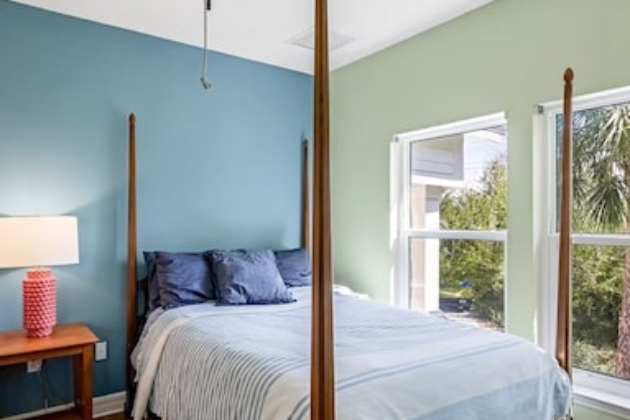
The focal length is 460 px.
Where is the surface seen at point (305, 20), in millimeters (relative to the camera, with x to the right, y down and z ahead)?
(-75, -1226, 2993)

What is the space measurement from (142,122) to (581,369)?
304 centimetres

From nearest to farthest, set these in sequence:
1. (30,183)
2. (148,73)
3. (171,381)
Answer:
(171,381)
(30,183)
(148,73)

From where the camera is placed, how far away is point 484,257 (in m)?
2.98

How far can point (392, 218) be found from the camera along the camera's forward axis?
11.5 feet

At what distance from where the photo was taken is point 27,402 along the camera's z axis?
258 cm

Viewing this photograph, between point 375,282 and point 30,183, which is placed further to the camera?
point 375,282

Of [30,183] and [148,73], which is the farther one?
[148,73]

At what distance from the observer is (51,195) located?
8.92 ft

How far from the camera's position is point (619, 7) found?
2277 mm

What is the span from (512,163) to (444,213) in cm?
67

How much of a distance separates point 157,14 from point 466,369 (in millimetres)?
2646

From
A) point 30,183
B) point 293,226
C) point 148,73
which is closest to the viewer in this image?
point 30,183

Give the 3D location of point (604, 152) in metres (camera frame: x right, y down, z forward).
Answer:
(1.50, -0.30, 2.48)

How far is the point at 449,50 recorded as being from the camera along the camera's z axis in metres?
3.04

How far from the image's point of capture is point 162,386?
230cm

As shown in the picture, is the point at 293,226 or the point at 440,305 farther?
the point at 293,226

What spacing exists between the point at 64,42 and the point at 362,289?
2745 millimetres

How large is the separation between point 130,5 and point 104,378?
235 cm

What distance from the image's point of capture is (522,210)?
8.81 feet

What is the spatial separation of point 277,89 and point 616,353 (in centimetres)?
289

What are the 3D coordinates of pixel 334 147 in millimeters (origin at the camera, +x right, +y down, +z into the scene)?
(161, -549, 4062)

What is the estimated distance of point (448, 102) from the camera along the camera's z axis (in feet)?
10.0
